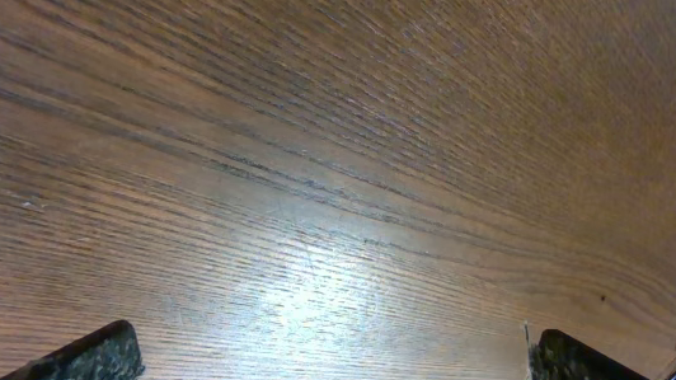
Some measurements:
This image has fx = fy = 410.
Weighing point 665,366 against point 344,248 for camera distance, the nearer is point 344,248.
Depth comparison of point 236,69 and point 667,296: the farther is point 667,296.
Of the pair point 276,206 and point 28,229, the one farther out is point 276,206.
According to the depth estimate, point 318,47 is eleven centimetres from the camera.
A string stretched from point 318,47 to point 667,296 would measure thirty-five centimetres.
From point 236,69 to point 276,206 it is four centimetres.
